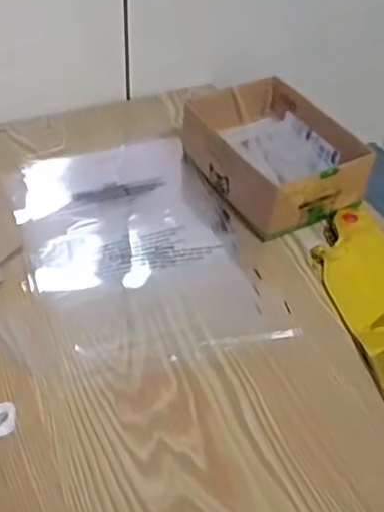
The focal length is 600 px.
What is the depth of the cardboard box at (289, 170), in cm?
64.7
